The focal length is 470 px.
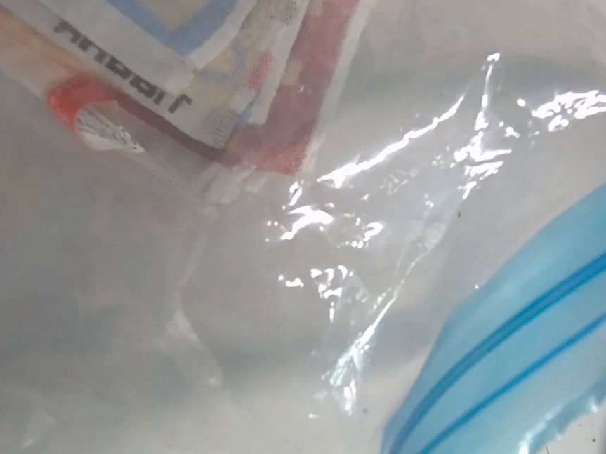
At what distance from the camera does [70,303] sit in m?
0.202

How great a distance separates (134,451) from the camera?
0.193 metres

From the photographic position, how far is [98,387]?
0.645 feet

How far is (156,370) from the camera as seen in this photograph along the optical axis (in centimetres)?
20.0

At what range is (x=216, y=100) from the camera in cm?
21.8

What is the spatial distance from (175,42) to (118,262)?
9.2 cm

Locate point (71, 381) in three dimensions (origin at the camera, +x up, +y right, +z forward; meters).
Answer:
(-0.057, -0.088, 0.196)

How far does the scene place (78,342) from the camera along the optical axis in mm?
199

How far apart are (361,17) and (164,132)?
0.359 feet

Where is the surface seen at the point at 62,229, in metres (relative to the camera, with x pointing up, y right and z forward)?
(-0.001, -0.094, 0.207)

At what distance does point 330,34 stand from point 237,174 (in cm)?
7.9

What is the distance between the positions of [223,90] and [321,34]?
54 millimetres

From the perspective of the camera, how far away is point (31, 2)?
0.219 m

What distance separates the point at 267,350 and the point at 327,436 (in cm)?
4.4

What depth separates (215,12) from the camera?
0.224 m

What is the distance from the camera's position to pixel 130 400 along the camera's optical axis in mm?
197

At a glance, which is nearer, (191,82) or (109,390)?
(109,390)

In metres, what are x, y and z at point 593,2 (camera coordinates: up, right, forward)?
(0.128, 0.176, 0.269)

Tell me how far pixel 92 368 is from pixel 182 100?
0.358 feet
